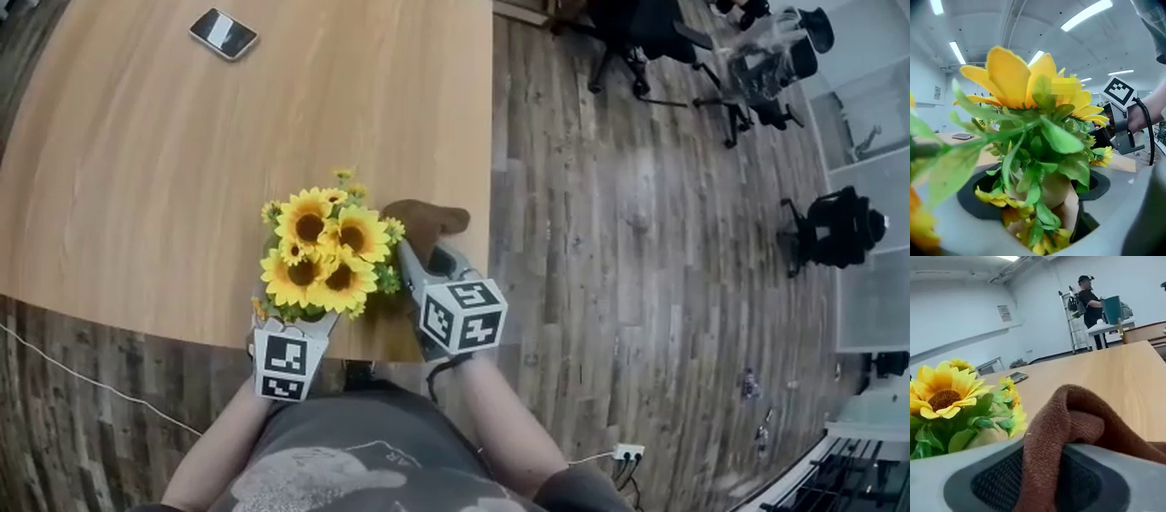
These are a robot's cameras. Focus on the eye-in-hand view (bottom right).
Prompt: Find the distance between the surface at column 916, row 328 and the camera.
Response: approx. 215 cm

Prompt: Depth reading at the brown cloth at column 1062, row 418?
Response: approx. 9 cm

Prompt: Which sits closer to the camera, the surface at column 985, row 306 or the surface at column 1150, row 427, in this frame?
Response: the surface at column 1150, row 427

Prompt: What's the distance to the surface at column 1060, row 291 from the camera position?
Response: approx. 349 cm

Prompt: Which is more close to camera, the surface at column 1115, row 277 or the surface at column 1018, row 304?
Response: the surface at column 1115, row 277

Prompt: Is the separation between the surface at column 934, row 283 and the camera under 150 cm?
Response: no

